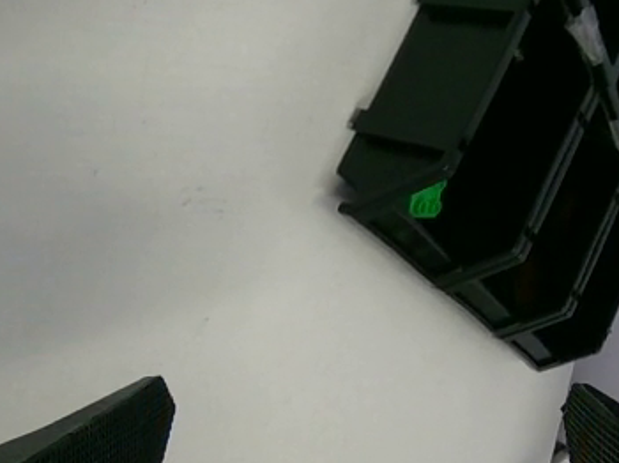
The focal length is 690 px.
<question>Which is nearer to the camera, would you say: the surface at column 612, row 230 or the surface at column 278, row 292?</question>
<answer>The surface at column 278, row 292.</answer>
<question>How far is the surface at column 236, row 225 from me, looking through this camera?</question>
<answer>The camera is 14.9 in from the surface at column 236, row 225.</answer>
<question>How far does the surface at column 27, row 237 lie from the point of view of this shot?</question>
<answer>Estimated at 11.8 in.</answer>
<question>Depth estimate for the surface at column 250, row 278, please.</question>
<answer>15.5 in.</answer>
